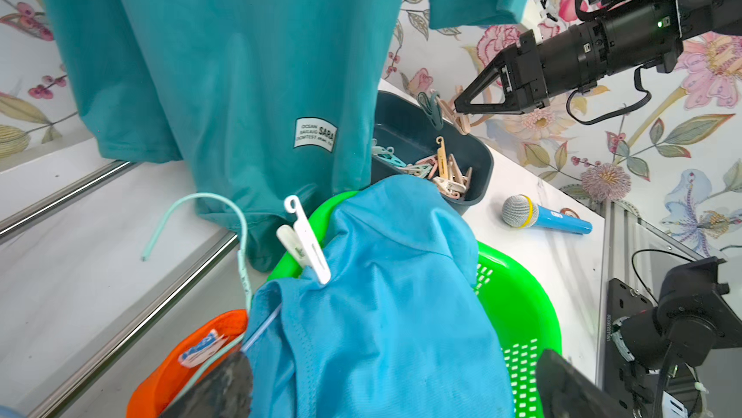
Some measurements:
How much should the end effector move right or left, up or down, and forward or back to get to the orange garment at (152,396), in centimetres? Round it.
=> 13cm left / 7cm down / 3cm forward
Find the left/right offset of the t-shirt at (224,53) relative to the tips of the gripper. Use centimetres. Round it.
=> 15cm left
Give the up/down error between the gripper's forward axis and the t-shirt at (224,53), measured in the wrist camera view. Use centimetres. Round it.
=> 8cm up
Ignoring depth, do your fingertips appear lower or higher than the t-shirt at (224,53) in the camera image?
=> lower
